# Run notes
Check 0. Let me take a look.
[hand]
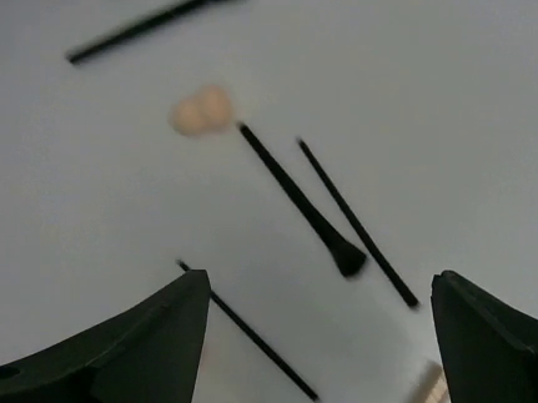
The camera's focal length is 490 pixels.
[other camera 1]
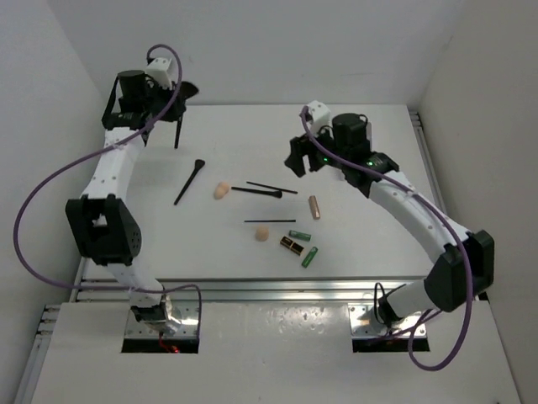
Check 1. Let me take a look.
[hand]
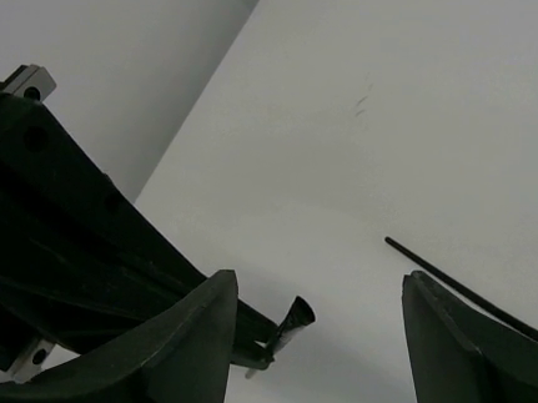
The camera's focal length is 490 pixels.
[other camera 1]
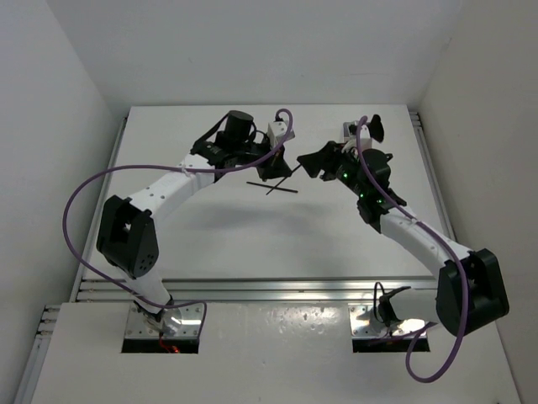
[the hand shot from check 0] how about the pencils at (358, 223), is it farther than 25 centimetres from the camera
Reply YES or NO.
YES
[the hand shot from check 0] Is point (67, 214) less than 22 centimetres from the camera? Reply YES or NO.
NO
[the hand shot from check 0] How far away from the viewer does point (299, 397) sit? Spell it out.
thirty-eight centimetres
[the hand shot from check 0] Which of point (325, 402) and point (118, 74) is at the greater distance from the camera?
point (118, 74)
